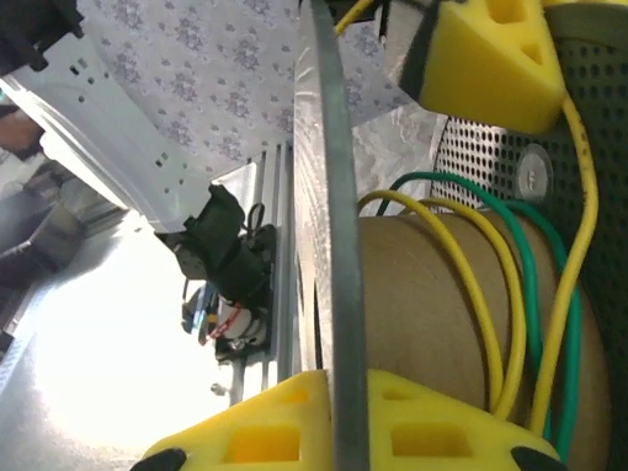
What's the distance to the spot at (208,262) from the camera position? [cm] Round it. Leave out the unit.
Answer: 52
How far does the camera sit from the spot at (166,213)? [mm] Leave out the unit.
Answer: 480
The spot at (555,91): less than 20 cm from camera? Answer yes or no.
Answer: Yes
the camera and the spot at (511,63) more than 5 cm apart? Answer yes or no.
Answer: Yes
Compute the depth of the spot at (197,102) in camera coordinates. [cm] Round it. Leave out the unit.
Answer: 78
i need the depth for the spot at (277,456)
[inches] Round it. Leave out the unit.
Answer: 3
